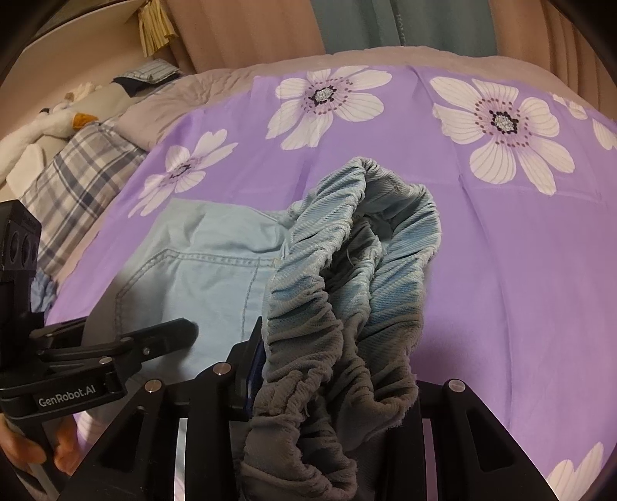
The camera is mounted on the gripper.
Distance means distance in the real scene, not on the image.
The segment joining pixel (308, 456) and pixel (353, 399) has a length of 1.0 inches.
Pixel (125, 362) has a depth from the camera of 3.3 inches.
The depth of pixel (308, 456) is 2.3 inches.
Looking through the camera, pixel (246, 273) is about 5.8 inches away.
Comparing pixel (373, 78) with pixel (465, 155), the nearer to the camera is pixel (465, 155).
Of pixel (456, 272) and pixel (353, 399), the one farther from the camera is pixel (456, 272).
